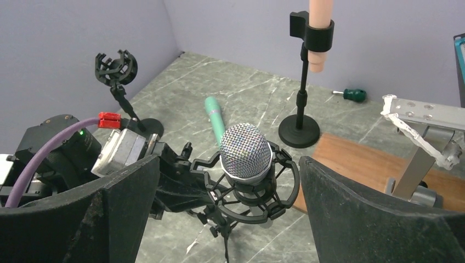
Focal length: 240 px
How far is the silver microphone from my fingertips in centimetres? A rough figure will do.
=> Roughly 5cm
